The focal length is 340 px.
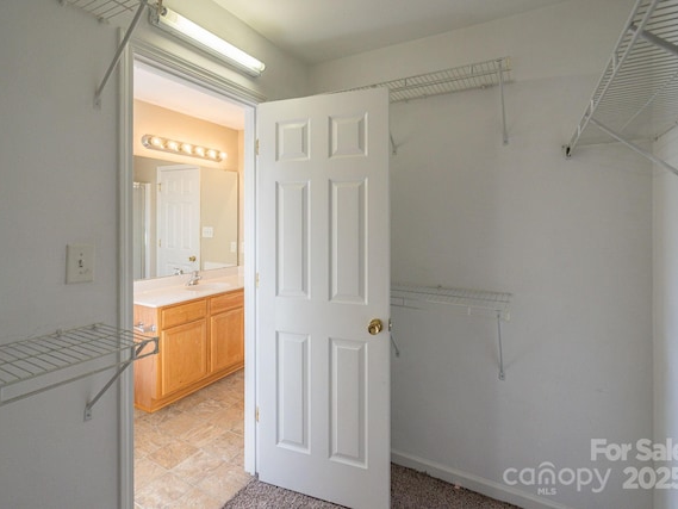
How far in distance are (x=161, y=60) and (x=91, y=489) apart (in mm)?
1635

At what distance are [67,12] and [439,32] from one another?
5.54 ft

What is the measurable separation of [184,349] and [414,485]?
2.02 meters

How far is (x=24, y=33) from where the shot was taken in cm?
101

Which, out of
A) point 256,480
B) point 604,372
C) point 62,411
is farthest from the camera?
point 256,480

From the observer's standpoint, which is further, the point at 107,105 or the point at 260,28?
the point at 260,28

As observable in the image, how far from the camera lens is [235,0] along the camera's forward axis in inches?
62.4

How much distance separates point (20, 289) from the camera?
1.01 meters

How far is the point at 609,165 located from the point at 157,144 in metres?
3.40

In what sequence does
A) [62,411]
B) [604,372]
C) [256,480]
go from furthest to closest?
[256,480], [604,372], [62,411]

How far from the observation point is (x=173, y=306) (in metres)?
2.70

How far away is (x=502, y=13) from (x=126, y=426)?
8.17 feet

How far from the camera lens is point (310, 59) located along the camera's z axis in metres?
2.19

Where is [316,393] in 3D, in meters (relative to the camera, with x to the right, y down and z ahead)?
(-0.12, 0.72, 1.75)

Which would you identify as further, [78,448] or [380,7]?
[380,7]

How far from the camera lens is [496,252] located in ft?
5.90

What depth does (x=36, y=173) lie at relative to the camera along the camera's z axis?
104cm

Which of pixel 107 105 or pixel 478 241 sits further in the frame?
pixel 478 241

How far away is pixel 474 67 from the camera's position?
1772mm

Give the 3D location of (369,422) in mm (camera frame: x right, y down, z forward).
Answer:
(149, 818, 1659)

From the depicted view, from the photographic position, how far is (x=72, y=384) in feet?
3.71

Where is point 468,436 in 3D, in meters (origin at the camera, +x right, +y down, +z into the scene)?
(0.71, 1.00, 1.88)

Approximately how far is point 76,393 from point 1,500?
1.01 feet
